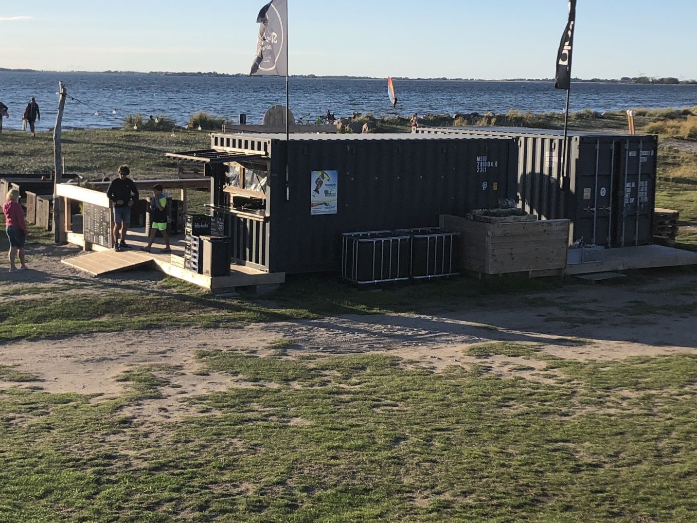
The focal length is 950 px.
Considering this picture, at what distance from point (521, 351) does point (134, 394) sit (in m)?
6.12

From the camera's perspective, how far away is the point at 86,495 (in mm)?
8521

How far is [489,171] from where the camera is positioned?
71.2 ft

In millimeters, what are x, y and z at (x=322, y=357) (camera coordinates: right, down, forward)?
(-398, 1431, 14157)

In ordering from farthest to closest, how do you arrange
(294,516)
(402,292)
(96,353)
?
(402,292), (96,353), (294,516)

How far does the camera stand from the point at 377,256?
1910 centimetres

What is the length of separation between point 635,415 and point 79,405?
666 cm

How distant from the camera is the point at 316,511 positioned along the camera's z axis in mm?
8434

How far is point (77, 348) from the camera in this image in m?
14.4

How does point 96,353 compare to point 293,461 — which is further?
point 96,353

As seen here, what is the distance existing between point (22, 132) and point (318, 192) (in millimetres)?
37026

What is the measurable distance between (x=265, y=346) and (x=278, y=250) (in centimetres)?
442

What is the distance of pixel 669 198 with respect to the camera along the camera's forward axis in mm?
34520

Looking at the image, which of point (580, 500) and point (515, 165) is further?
point (515, 165)

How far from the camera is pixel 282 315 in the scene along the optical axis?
55.6 feet

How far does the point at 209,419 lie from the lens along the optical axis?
35.8 feet

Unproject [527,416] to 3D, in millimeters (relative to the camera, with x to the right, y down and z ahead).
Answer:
(2106, 1831, 11385)

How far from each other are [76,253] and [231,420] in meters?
12.0

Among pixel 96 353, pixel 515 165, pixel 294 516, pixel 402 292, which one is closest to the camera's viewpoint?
pixel 294 516

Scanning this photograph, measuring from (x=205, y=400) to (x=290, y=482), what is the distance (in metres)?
2.93

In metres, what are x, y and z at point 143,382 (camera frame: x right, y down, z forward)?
(-2.71, 1.59, 12.44)

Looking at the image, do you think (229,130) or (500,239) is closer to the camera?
(500,239)

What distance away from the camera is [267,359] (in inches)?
549
